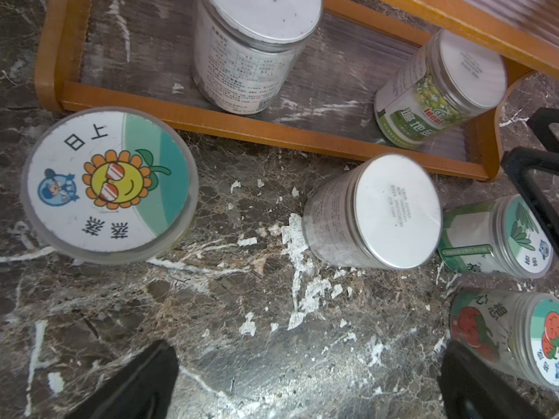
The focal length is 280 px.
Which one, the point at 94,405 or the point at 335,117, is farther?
the point at 335,117

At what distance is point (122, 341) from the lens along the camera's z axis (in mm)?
227

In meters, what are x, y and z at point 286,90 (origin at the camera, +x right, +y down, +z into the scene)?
(0.009, -0.122, 0.298)

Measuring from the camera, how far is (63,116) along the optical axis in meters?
0.237

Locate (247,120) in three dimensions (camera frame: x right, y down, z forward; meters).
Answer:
(-0.029, -0.079, 0.261)

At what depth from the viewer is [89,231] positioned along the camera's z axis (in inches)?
6.11

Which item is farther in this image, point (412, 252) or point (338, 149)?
point (338, 149)

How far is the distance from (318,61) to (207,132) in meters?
0.160

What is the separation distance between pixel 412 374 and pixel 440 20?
318 millimetres

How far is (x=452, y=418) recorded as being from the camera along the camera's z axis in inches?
3.41

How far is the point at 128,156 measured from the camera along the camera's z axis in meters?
0.166

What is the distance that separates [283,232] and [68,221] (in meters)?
0.168

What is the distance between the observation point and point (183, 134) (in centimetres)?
26.2

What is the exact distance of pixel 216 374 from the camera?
0.243 m

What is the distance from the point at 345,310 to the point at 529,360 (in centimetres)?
17.3

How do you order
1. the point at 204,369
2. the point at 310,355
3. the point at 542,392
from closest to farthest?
the point at 204,369
the point at 310,355
the point at 542,392

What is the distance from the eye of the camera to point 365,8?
0.330 metres

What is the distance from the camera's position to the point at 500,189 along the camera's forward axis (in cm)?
39.0

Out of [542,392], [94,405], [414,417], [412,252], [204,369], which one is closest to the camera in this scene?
[94,405]

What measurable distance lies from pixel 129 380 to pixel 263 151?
0.229 metres

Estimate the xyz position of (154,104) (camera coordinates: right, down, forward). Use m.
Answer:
(-0.101, -0.081, 0.236)

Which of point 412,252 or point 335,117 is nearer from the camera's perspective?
point 412,252

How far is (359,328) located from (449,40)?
0.271m
